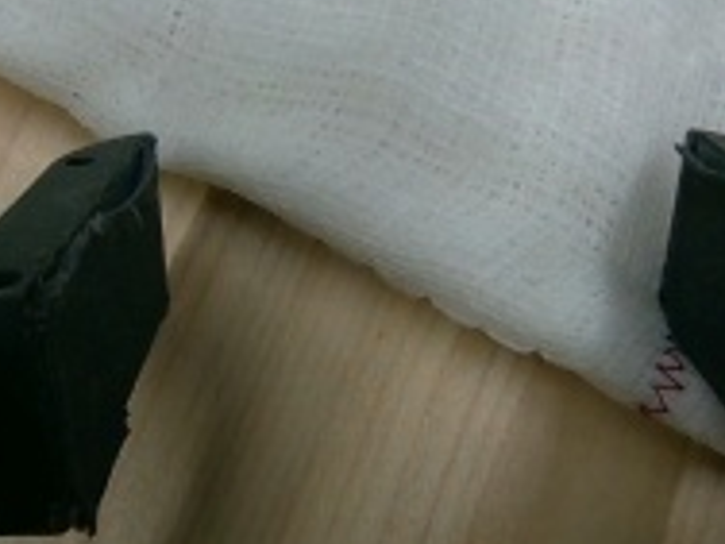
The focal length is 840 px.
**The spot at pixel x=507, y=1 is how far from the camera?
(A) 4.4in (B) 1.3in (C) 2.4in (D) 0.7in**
(A) 4.4in

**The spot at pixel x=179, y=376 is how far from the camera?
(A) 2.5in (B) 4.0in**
(B) 4.0in

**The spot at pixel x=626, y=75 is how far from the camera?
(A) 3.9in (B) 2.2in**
(A) 3.9in

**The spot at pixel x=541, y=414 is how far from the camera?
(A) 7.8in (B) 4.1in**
(B) 4.1in

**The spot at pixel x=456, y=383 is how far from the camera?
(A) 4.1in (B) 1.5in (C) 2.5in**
(A) 4.1in

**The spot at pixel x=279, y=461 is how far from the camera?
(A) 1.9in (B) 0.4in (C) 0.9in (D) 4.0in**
(D) 4.0in

